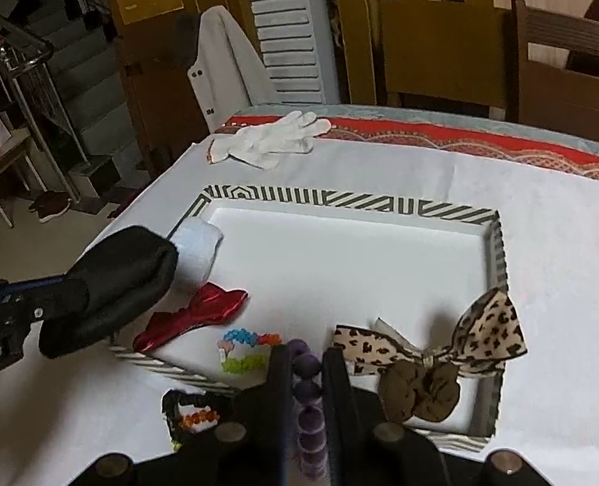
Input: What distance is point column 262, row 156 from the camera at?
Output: 21.5 inches
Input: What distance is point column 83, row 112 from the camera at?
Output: 87.2 inches
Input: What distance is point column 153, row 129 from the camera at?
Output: 46.1 inches
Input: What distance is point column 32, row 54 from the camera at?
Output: 60.1 inches
